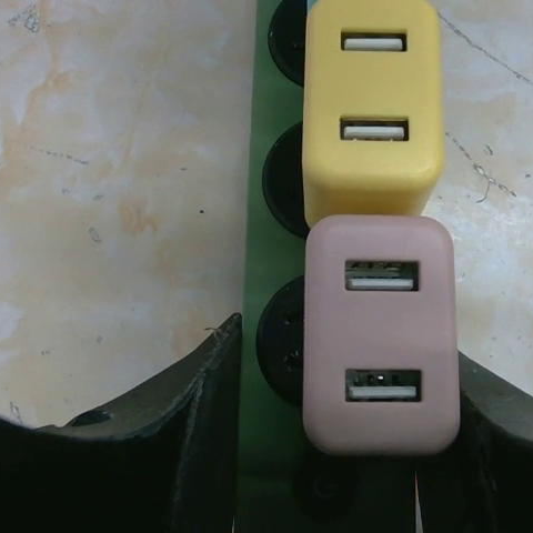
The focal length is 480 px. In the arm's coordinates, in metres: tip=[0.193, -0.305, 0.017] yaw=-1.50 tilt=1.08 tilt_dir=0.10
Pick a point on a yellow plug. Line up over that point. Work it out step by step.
Yellow plug: at (374, 138)
Where the gripper would land: (328, 328)
Gap right in the image ≈ 0.012 m
Gap up in the image ≈ 0.029 m
Image right, in the arm's axes = (cos(yaw), sin(yaw)) = (cos(-1.50), sin(-1.50)) = (0.071, -0.997)
Image up, in the arm's axes = (-sin(yaw), cos(yaw)) = (0.997, 0.071)
Move = gap right × image right + gap up × image up = 0.012 × (0.071, -0.997) + 0.029 × (0.997, 0.071) = (0.030, -0.010) m
Goal = tip + move = (0.193, -0.305) + (0.030, -0.010) = (0.223, -0.315) m
Distance to move = √(0.030² + (-0.010)²) = 0.032 m
Lined up before the move (within 0.02 m)? 0.032 ≥ 0.02, so no
